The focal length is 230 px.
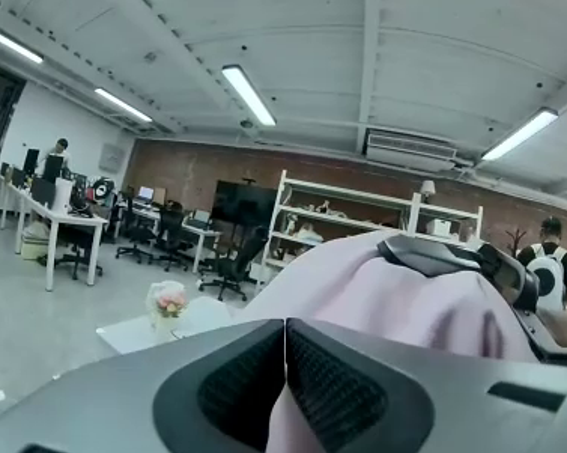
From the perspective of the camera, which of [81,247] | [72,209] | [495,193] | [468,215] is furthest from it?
[495,193]

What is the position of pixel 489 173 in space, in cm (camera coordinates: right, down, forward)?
(409.3, -97.2, 352.7)

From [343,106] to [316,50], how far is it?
1.181m

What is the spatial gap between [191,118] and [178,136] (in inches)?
40.56

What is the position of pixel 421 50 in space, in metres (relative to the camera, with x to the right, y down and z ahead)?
(1.390, -1.737, 1.684)

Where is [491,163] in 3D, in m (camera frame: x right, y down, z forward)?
(3.816, -1.091, 3.218)

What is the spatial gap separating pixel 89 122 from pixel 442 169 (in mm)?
8189

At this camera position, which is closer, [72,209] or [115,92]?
[72,209]

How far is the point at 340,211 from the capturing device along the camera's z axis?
4.313 meters

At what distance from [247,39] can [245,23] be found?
265 millimetres

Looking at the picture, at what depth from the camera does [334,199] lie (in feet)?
14.291

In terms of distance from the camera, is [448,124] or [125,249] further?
[125,249]

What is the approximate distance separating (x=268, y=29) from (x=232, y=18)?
0.406 m

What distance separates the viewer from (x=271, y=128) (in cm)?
461.1

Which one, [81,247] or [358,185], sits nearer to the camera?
[81,247]

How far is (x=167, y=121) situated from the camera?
16.179 feet

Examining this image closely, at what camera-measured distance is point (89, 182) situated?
2.706 metres

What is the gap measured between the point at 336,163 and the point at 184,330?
411.2cm

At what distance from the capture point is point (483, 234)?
141.24 inches

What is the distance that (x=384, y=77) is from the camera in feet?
7.442

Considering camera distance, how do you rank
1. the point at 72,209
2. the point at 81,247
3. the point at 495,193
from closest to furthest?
the point at 72,209, the point at 81,247, the point at 495,193

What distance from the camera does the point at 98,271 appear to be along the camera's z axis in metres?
2.843

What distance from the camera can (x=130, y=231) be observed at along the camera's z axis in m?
3.905
